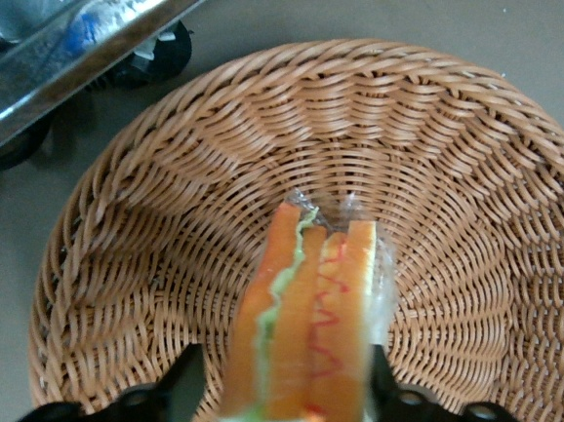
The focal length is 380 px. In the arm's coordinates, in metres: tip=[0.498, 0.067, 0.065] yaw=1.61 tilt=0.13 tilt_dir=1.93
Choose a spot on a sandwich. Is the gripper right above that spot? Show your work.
Sandwich: at (307, 332)
Going straight down, the gripper lands at: (286, 360)
Error right in the image ≈ 0.005 m
Error up in the image ≈ 0.027 m
Image right, in the arm's axes = (cos(yaw), sin(yaw)) = (cos(1.61), sin(1.61)) = (-0.039, 0.999)
Image up, in the arm's axes = (-sin(yaw), cos(yaw)) = (-0.999, -0.039)
Move = error right × image right + error up × image up = 0.005 × (-0.039, 0.999) + 0.027 × (-0.999, -0.039) = (-0.027, 0.004) m
Goal = tip + move = (0.498, 0.067) + (-0.027, 0.004) = (0.471, 0.071) m
Length of the move = √((-0.027)² + 0.004²) = 0.027 m
Lined up (within 0.02 m)? 0.027 ≥ 0.02, so no
